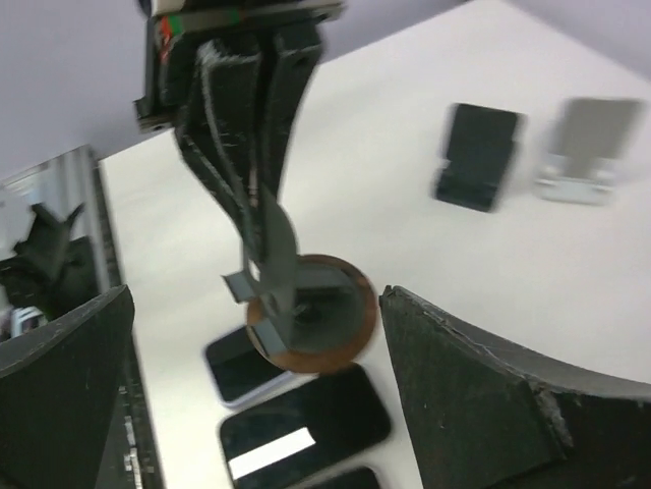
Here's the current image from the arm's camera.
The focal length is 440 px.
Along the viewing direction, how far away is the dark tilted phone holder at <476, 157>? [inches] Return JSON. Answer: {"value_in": 18.5}
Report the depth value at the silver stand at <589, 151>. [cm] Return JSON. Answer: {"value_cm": 44.6}
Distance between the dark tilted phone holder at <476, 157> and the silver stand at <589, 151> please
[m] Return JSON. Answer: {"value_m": 0.108}
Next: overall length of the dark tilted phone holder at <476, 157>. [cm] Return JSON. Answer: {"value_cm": 11.0}
